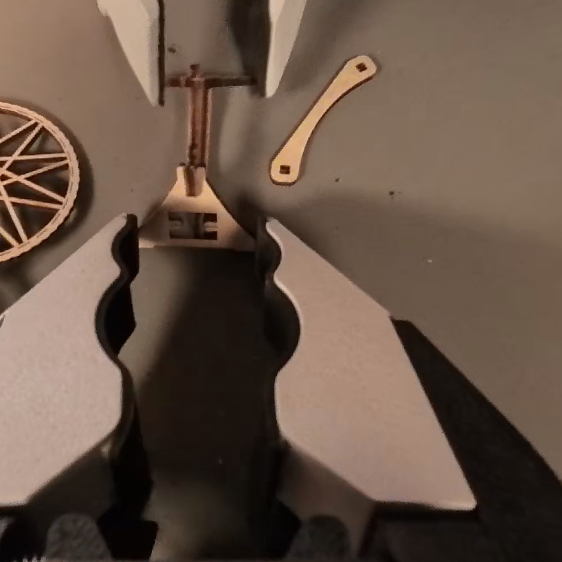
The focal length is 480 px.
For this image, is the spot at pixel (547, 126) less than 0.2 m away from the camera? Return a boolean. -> True
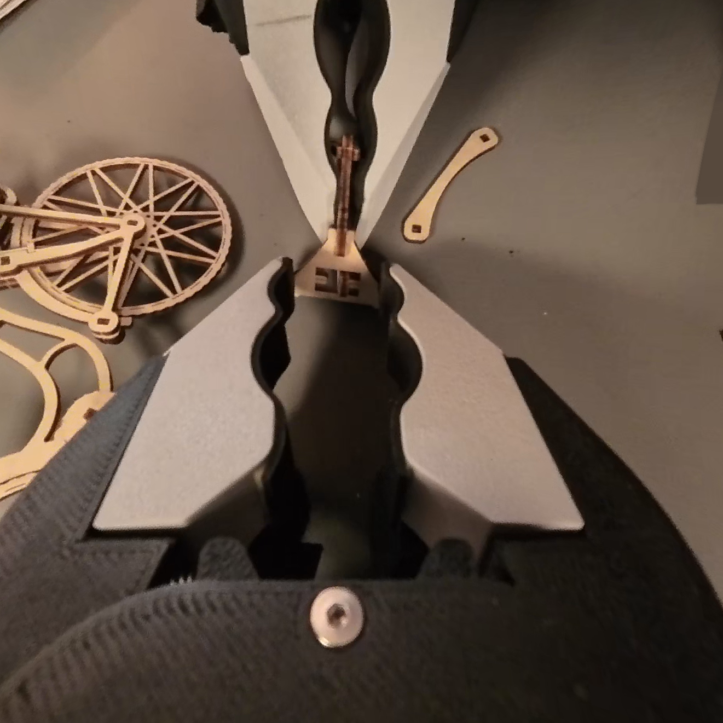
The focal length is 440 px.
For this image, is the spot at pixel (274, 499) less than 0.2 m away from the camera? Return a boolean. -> True
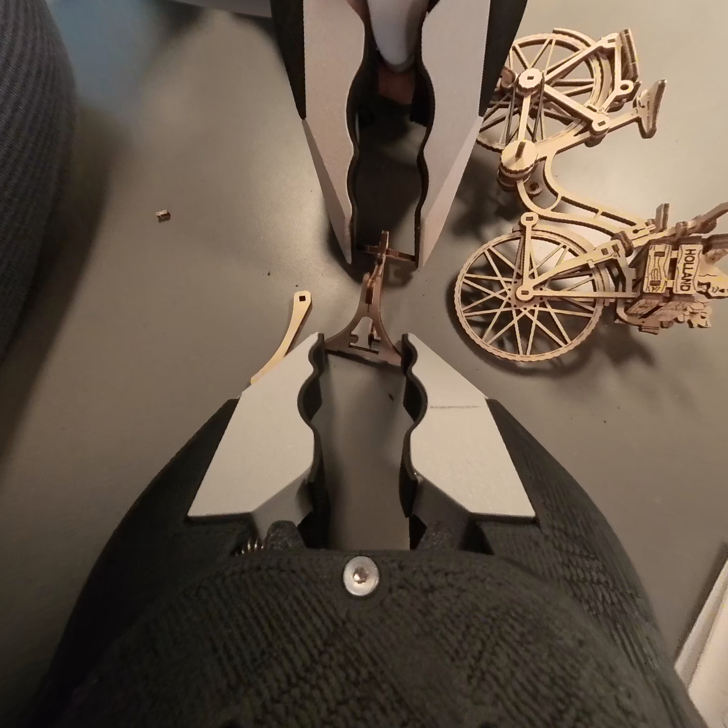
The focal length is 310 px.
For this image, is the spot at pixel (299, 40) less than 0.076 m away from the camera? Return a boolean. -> False
